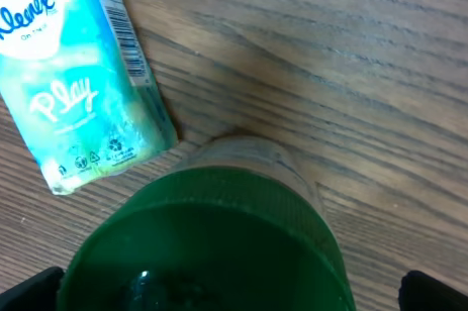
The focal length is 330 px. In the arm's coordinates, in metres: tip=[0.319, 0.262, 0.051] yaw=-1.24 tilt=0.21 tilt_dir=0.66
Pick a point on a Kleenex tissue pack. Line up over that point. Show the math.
Kleenex tissue pack: pixel (52, 31)
Going straight down, the gripper lands at: (252, 213)
Gap right in the image ≈ -0.068 m
Gap up in the image ≈ 0.075 m
Image right, in the arm's axes = (cos(yaw), sin(yaw)) = (cos(-1.24), sin(-1.24)) = (0.325, -0.946)
Image up, in the arm's axes = (-sin(yaw), cos(yaw)) = (0.946, 0.325)
Move = gap right * image right + gap up * image up = -0.068 * (0.325, -0.946) + 0.075 * (0.946, 0.325) = (0.049, 0.089) m
Goal = tip + move = (0.319, 0.262) + (0.049, 0.089) = (0.368, 0.351) m
Length of the move = sqrt(0.049^2 + 0.089^2) = 0.102 m
Lined up before moving (within 0.02 m)? 0.102 >= 0.02, so no
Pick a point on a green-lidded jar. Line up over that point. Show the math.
Green-lidded jar: pixel (207, 270)
Going straight down, the gripper lands at: (252, 213)
Gap right in the image ≈ -0.005 m
Gap up in the image ≈ 0.021 m, after correcting for the viewing angle (in raw pixels, the point is below the landing spot)
Image right, in the arm's axes = (cos(yaw), sin(yaw)) = (cos(-1.24), sin(-1.24)) = (0.325, -0.946)
Image up, in the arm's axes = (-sin(yaw), cos(yaw)) = (0.946, 0.325)
Move = gap right * image right + gap up * image up = -0.005 * (0.325, -0.946) + 0.021 * (0.946, 0.325) = (0.018, 0.012) m
Goal = tip + move = (0.319, 0.262) + (0.018, 0.012) = (0.337, 0.274) m
Length of the move = sqrt(0.018^2 + 0.012^2) = 0.022 m
Lined up before moving (within 0.02 m)? 0.022 >= 0.02, so no
